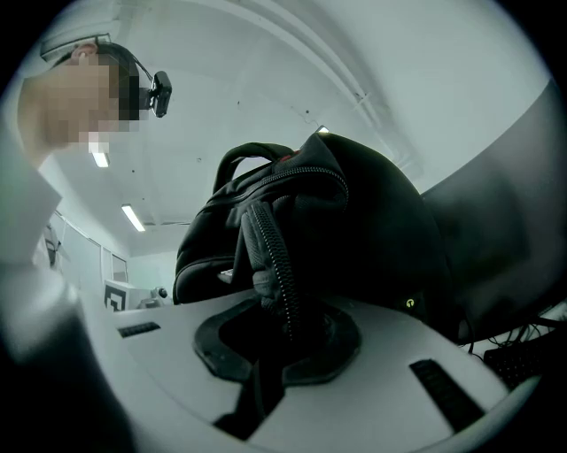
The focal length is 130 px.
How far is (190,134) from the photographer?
5.343 feet

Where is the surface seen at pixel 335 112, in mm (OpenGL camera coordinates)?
(954, 2068, -1966)

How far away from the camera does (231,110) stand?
154.9 centimetres

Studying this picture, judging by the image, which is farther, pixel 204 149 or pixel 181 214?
pixel 181 214

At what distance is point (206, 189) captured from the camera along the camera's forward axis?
117.75 inches

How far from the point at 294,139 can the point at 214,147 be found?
5.116 feet

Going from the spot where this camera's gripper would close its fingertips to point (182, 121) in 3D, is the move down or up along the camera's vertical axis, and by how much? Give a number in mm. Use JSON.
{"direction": "up", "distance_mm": 1552}

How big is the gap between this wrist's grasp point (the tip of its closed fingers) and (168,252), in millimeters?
4378

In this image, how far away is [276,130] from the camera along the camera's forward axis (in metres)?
2.172

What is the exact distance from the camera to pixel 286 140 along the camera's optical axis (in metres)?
2.447

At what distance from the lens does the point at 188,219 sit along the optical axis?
3.764 meters

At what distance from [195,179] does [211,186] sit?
0.452 meters

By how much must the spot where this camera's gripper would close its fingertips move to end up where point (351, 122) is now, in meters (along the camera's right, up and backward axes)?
(1.341, 2.068, -2.000)

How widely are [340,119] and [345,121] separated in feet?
0.374

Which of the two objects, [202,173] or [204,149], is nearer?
[204,149]

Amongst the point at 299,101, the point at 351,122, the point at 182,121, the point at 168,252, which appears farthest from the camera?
the point at 168,252

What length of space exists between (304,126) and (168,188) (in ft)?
10.398

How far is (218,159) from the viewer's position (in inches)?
92.19

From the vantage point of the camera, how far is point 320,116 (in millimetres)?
2049

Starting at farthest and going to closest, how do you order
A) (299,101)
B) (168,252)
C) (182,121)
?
1. (168,252)
2. (299,101)
3. (182,121)

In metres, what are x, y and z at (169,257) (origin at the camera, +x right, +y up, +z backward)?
(-3.122, -0.904, -2.951)

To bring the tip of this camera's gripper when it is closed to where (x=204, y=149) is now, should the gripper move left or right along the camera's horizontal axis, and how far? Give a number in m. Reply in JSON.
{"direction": "left", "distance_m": 1.406}

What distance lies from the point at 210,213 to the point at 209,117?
2.322 m

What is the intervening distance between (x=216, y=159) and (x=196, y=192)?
3.694ft

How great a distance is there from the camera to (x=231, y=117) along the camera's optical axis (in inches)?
65.36

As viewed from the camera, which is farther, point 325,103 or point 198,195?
point 198,195

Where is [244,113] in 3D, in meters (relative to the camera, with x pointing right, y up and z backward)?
(-0.615, 1.712, -1.678)
